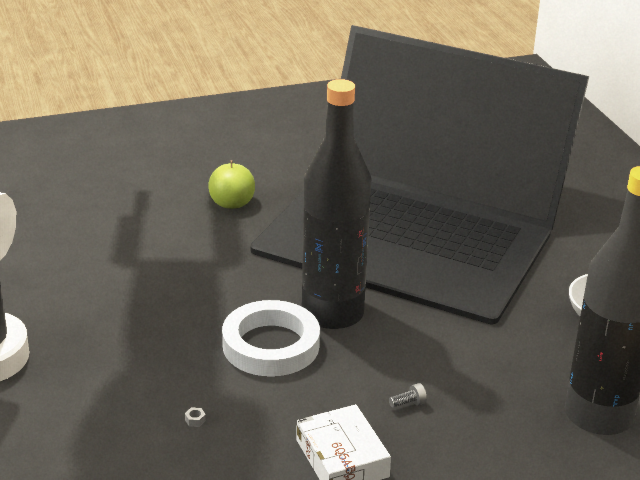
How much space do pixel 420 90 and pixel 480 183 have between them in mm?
151

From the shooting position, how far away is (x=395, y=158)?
1712 mm

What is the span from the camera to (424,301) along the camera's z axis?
150.5cm

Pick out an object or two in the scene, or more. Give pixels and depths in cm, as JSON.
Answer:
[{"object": "laptop", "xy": [450, 170], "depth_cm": 168.3}, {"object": "bottle", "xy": [336, 218], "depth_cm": 138.1}]

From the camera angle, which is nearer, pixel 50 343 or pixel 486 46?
pixel 50 343

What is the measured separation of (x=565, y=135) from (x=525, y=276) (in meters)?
0.200

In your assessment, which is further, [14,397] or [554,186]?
[554,186]

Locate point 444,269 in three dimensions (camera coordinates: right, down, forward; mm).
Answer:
(157, 37, 1554)

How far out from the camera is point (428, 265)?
5.122 ft

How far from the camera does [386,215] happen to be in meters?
1.658

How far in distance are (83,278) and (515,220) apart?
0.574 m

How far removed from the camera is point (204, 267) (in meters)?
1.566

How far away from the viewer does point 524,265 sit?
5.139 feet

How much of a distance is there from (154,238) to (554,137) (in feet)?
1.777

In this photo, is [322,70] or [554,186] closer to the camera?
[554,186]

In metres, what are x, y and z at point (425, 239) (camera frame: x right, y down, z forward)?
(0.137, -0.001, 1.609)

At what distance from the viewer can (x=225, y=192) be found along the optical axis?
5.412 feet

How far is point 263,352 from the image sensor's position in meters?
1.387
